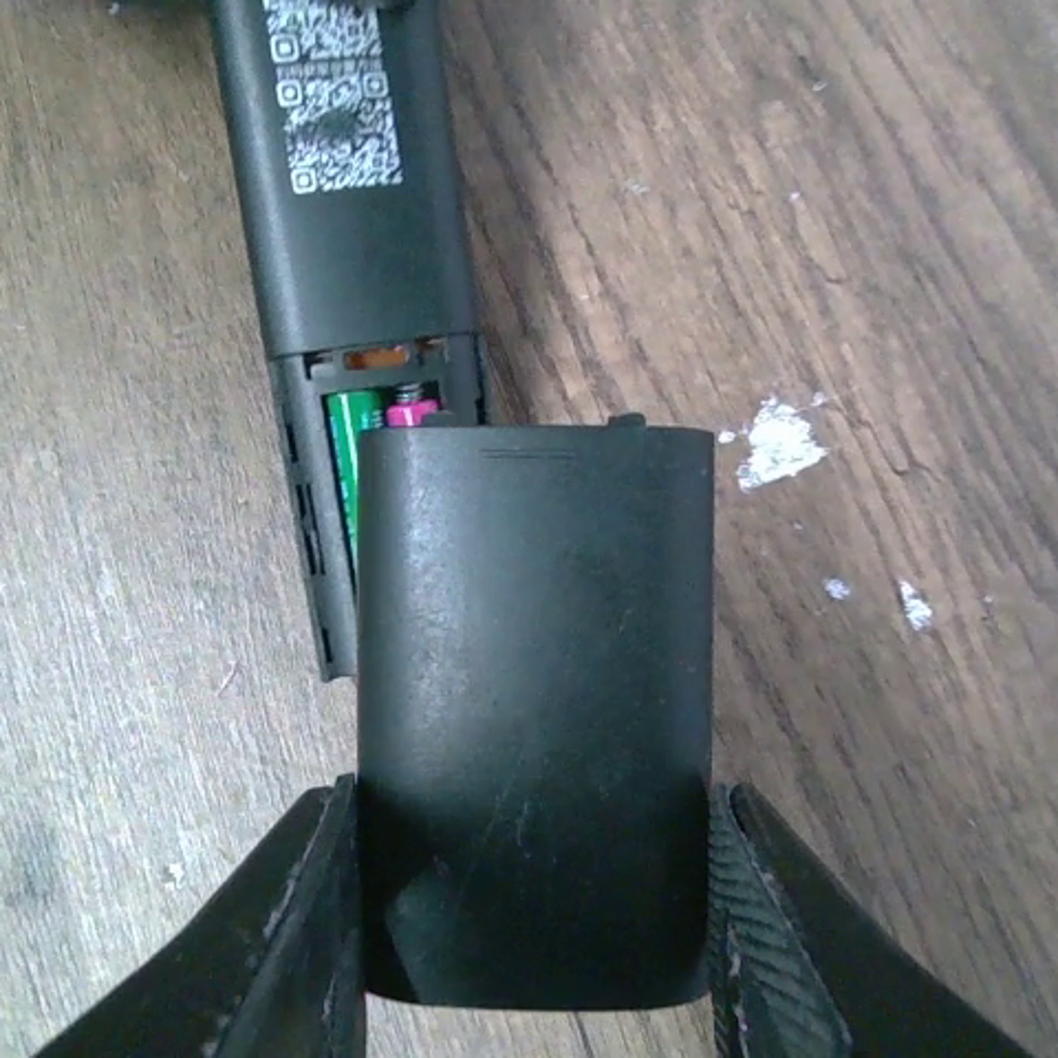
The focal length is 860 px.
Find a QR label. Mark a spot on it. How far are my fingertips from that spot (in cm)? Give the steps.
Where the fingertips would meet: at (572, 839), depth ≈ 9.5 cm
QR label: at (325, 42), depth ≈ 14.6 cm
Forward = object depth - fingertip depth = 14.6 - 9.5 = 5.1 cm
Right of the fingertips ≈ -4.1 cm
Down from the fingertips ≈ -11.7 cm
Straight-line distance = sqrt(forward^2 + right^2 + down^2) = sqrt(5.1^2 + (-4.1)^2 + (-11.7)^2) = 13.4 cm
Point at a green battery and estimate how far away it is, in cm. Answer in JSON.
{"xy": [353, 413], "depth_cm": 15.3}
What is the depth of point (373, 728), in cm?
9.1
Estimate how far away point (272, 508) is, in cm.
17.9
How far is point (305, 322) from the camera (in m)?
0.15
